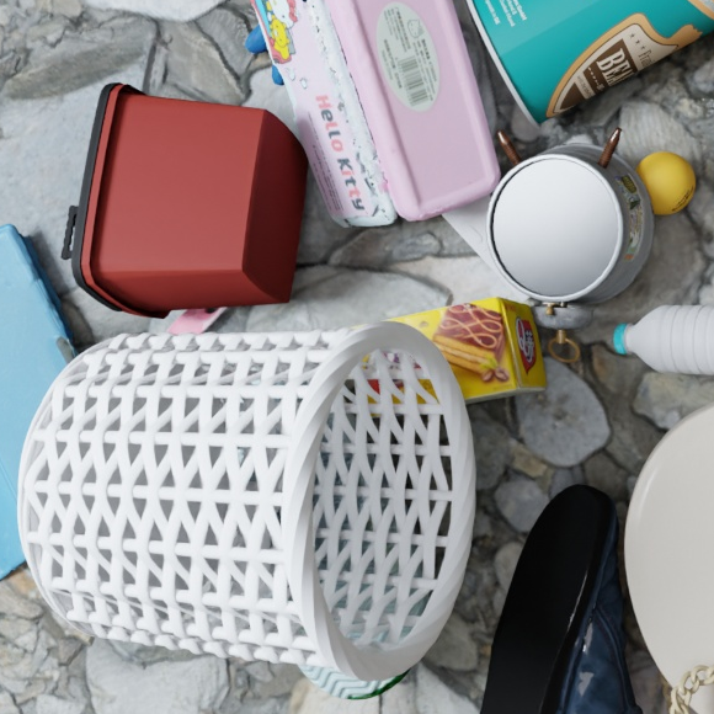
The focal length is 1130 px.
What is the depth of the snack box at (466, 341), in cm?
73.8
